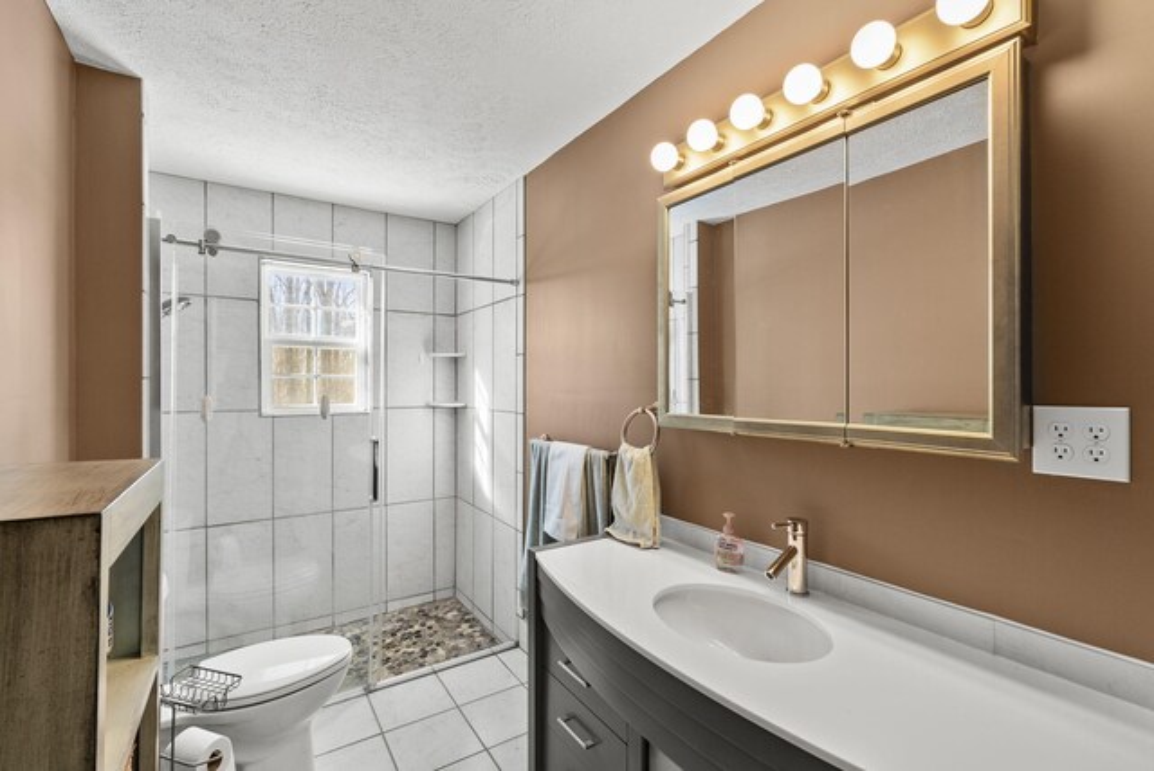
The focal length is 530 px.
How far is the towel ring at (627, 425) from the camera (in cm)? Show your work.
Endpoints: (655, 402), (655, 450)
Actual size ≈ 15.8 cm
Size in pixels = 450 - 402 = 48 px
Depth = focal length * actual size / size in pixels = 530 * 15.8 / 48 = 174.5 cm
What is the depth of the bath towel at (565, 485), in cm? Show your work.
Endpoints: (565, 442), (565, 542)
Actual size ≈ 36.1 cm
Size in pixels = 542 - 442 = 100 px
Depth = focal length * actual size / size in pixels = 530 * 36.1 / 100 = 191.3 cm
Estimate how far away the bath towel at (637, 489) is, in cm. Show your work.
Endpoints: (647, 445), (637, 546)
Actual size ≈ 31.8 cm
Size in pixels = sqrt((647 - 637)^2 + (546 - 445)^2) = 101 px
Depth = focal length * actual size / size in pixels = 530 * 31.8 / 101 = 166.9 cm
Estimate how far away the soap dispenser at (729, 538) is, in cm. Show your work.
Endpoints: (729, 511), (729, 571)
Actual size ≈ 15.8 cm
Size in pixels = 571 - 511 = 60 px
Depth = focal length * actual size / size in pixels = 530 * 15.8 / 60 = 139.6 cm
